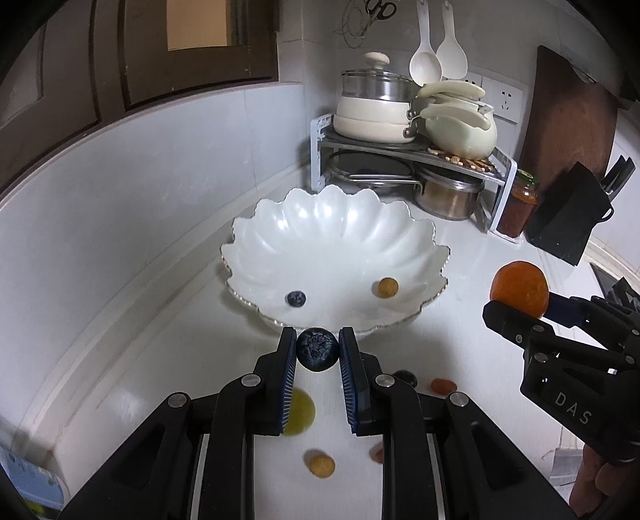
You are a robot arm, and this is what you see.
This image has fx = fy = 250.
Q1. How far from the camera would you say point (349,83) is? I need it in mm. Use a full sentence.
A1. The camera sees point (349,83) at a depth of 363 millimetres.

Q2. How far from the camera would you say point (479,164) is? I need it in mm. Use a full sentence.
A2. The camera sees point (479,164) at a depth of 370 millimetres.

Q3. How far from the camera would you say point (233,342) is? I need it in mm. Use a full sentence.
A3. The camera sees point (233,342) at a depth of 266 millimetres.

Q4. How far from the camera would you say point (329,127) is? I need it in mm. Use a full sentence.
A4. The camera sees point (329,127) at a depth of 457 millimetres.

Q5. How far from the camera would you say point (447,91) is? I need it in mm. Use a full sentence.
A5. The camera sees point (447,91) at a depth of 308 millimetres.

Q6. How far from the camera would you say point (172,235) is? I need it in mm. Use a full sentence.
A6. The camera sees point (172,235) at a depth of 299 millimetres.

